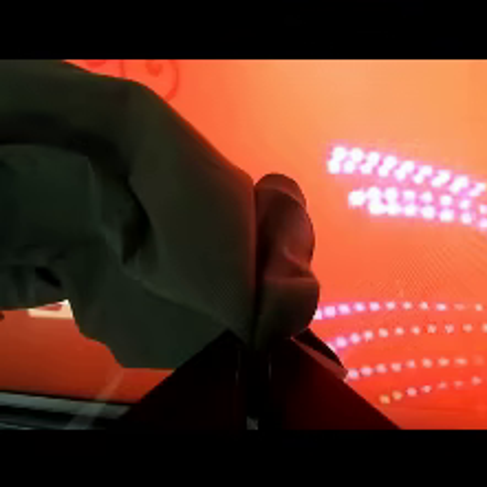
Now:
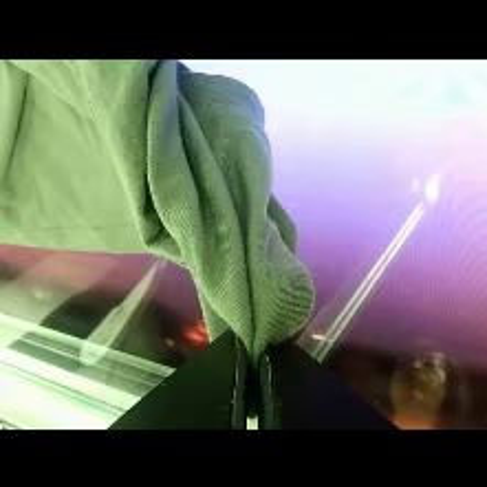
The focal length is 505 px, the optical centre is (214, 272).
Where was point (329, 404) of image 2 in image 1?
on the gripper
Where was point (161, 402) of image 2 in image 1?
on the gripper
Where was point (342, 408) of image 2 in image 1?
on the gripper
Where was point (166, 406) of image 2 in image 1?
on the gripper
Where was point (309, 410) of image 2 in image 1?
on the gripper
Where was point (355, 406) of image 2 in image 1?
on the gripper
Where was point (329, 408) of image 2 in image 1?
on the gripper
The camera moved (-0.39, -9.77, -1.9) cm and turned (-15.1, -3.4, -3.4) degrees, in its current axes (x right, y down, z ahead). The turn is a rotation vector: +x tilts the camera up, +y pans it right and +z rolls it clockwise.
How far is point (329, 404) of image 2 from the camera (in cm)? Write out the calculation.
Match in image 1: it moves with the camera, so can't triangulate
Depth ≈ 11.2 cm
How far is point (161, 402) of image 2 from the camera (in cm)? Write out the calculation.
Match in image 1: it moves with the camera, so can't triangulate
Depth ≈ 11.3 cm
